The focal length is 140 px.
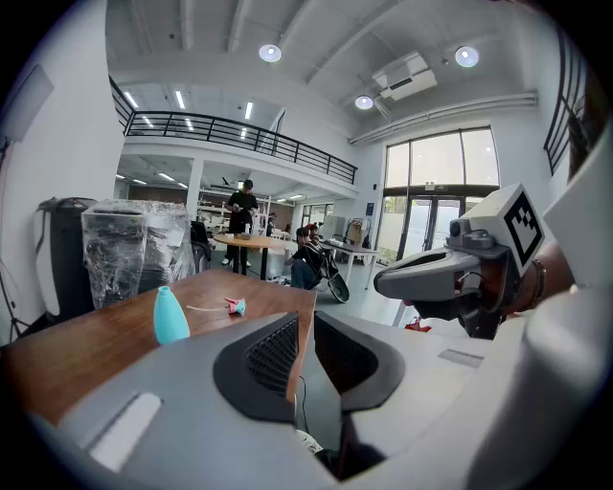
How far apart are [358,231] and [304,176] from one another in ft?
8.241

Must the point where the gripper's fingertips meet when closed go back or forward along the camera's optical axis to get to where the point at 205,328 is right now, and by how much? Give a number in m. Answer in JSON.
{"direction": "forward", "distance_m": 0.197}

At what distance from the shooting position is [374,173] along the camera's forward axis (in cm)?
451.2

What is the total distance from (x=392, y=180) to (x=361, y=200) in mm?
1265

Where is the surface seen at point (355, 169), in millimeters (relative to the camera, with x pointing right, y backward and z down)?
(1938, -5103, -2784)

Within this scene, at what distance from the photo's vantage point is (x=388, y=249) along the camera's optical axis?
14.402ft

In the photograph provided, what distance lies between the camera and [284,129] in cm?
366.7

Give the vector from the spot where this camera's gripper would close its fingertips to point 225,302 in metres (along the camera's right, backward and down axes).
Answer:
(-0.289, -0.339, 0.162)

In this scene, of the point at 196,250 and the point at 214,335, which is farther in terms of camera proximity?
the point at 196,250

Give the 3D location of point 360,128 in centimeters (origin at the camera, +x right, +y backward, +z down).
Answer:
(209.0, -449.4, -431.0)

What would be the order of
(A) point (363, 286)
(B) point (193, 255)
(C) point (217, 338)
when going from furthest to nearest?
(A) point (363, 286) > (B) point (193, 255) > (C) point (217, 338)

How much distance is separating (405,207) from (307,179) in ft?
10.406

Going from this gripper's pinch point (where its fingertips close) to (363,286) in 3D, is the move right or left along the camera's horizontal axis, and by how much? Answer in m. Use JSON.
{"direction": "right", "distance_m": 1.165}

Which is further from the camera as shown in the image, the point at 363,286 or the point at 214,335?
the point at 363,286

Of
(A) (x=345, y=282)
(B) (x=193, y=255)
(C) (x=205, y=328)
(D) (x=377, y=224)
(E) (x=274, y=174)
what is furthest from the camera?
(D) (x=377, y=224)

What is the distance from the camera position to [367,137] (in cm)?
417.2

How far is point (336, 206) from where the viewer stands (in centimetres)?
595.1

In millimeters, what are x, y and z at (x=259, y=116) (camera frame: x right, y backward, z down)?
(-1389, -3415, -3758)

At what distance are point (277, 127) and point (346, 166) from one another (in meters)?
2.723

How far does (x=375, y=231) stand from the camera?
4.586 meters

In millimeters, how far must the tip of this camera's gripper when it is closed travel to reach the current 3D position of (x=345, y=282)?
2134

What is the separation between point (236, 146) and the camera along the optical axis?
3019 millimetres

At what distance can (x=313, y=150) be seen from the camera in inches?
164.44

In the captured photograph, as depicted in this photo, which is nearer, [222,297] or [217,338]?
[217,338]

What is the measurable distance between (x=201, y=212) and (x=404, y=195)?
5.849 m

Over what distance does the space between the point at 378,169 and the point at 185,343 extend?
18.421 feet

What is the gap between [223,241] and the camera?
1.472 m
